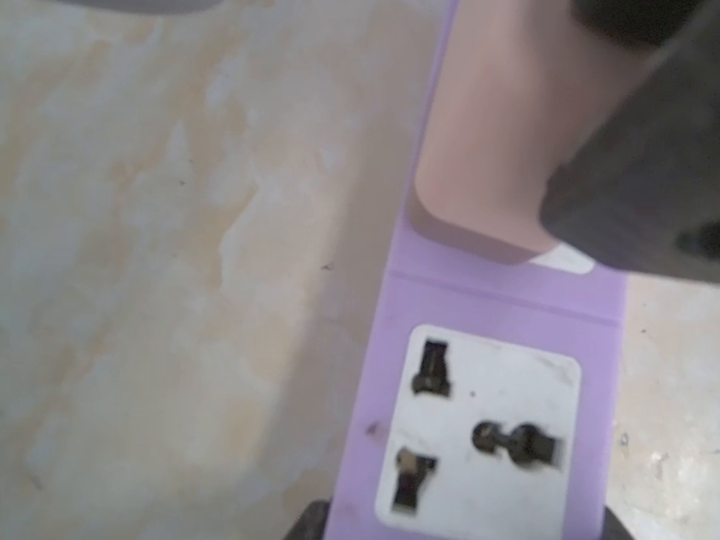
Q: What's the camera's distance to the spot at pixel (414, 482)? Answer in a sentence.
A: Measured from the camera, the spot at pixel (414, 482) is 7.0 cm away.
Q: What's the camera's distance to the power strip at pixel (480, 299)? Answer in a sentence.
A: Measured from the camera, the power strip at pixel (480, 299) is 7.4 cm away.
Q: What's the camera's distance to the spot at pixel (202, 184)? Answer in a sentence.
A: Measured from the camera, the spot at pixel (202, 184) is 11.7 cm away.
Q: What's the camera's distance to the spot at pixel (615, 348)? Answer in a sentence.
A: Measured from the camera, the spot at pixel (615, 348) is 7.0 cm away.
